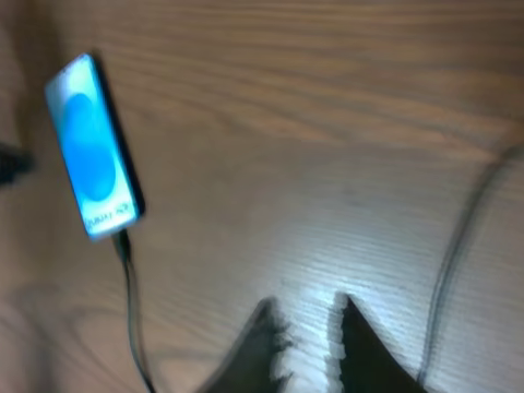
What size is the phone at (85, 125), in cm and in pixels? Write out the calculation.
Actual span ≈ 15.9 cm
Edge pixels: (66, 67), (119, 229)
Span in the image = √((119 − 66)² + (229 − 67)²) = 170 px
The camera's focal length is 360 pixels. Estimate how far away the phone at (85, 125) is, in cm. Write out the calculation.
Distance from the camera = focal length × actual span / span in the image = 360 × 15.9 / 170 = 33.7 cm
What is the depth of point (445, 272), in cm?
21.8
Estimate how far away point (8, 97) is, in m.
0.38
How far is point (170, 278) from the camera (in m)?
0.31
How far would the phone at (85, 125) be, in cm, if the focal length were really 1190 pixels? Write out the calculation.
Distance from the camera = focal length × actual span / span in the image = 1190 × 15.9 / 170 = 111.3 cm
